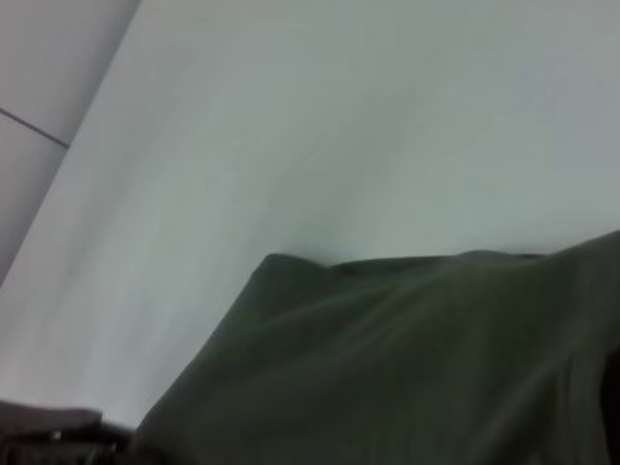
Depth-wise, of pixel (x=315, y=151) and pixel (x=597, y=424), the nearer is pixel (x=597, y=424).
Measured point to point, pixel (x=566, y=364) and pixel (x=283, y=238) are 24.0 cm apart.
Along the camera's viewing axis, pixel (x=334, y=66) is 58.4 cm out.
